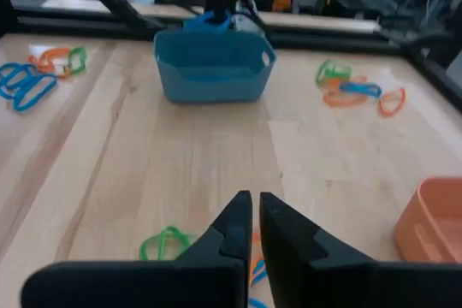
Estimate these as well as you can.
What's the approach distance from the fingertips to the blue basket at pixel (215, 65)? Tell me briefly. Around 35.0 centimeters forward.
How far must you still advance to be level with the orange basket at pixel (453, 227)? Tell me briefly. It's 12.5 centimeters.
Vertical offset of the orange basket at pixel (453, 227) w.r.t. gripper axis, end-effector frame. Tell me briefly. Target offset 10.0 centimeters down.
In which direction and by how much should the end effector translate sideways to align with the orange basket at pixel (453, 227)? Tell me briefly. Just about 20.1 centimeters right.
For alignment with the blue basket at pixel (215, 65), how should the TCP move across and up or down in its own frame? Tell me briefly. Move the gripper 3.4 centimeters left and 3.5 centimeters up.
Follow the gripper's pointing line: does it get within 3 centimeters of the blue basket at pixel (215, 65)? No
